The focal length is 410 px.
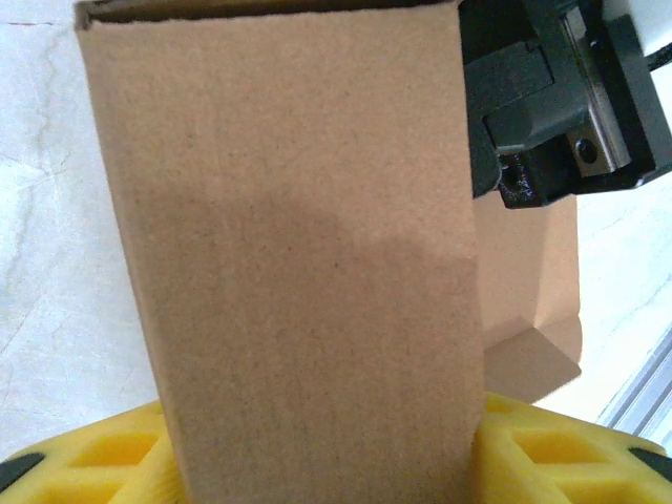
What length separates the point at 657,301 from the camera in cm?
34.4

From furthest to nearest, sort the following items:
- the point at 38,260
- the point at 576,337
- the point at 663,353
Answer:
the point at 663,353 > the point at 576,337 > the point at 38,260

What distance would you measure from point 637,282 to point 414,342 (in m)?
0.362

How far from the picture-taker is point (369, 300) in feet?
0.202

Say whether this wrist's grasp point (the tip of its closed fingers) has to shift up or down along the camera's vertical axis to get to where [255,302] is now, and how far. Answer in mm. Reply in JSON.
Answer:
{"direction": "up", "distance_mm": 28}

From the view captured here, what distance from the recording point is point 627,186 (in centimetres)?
8.9

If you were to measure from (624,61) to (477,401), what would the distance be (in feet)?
0.240

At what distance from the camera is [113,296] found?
211 mm

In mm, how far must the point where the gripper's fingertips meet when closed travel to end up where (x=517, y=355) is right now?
220

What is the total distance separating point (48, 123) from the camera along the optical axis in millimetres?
196

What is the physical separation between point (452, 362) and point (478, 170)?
0.130ft

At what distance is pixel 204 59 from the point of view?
0.052 m

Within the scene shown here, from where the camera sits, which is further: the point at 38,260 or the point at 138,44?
the point at 38,260

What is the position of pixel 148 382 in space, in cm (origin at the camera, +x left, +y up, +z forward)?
(9.7, -6.9, 22.0)

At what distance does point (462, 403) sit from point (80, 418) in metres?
0.217

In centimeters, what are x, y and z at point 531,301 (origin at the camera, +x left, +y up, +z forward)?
(-13.8, -3.3, 28.1)

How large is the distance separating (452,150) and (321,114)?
2.0cm

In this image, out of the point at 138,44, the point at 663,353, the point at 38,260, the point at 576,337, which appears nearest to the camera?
the point at 138,44

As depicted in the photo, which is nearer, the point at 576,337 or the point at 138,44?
the point at 138,44

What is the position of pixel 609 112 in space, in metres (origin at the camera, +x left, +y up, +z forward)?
(-0.059, 0.030, 0.087)

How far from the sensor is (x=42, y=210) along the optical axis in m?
0.198

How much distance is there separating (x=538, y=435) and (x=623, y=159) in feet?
0.202

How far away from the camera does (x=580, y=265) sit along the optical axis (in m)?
0.312

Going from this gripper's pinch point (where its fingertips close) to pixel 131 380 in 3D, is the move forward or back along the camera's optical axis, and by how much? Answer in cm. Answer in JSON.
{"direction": "forward", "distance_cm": 12.4}

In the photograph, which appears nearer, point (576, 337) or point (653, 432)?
point (576, 337)

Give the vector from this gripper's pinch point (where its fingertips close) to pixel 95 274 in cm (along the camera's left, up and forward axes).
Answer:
(12.0, 2.4, 11.5)

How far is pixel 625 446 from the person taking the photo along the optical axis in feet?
0.209
